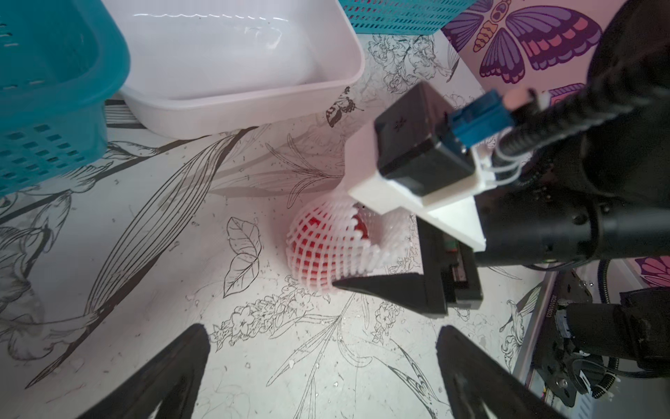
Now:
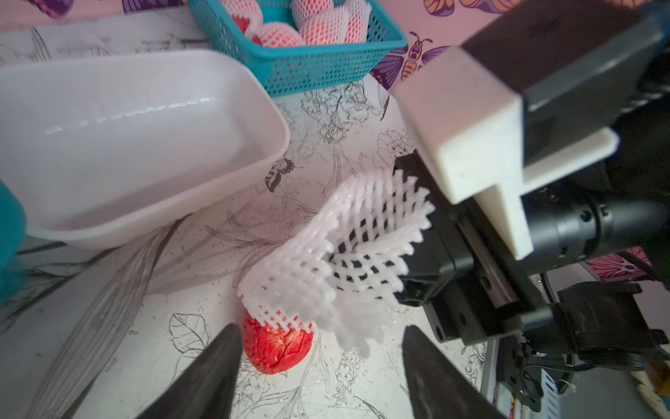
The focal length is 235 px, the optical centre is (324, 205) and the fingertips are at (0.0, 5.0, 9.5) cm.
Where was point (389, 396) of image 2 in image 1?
[423, 349]
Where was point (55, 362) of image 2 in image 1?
[126, 230]
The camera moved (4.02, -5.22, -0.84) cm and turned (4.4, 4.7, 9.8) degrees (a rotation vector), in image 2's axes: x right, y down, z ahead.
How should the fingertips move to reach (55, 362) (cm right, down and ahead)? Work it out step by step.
Match in image 1: (126, 230)
Lens distortion: small, but non-square pixels can throw off triangulation
Estimated depth: about 17.7 cm
Right of the camera: about -20.3 cm
Down from the camera: about 11.1 cm
From the fingertips = (right, down, depth) - fingertips = (-20.3, 11.1, 17.7) - (0.0, 5.0, 9.5) = (-20.3, 6.1, 8.2) cm
Would the fingertips close on that exact spot? no
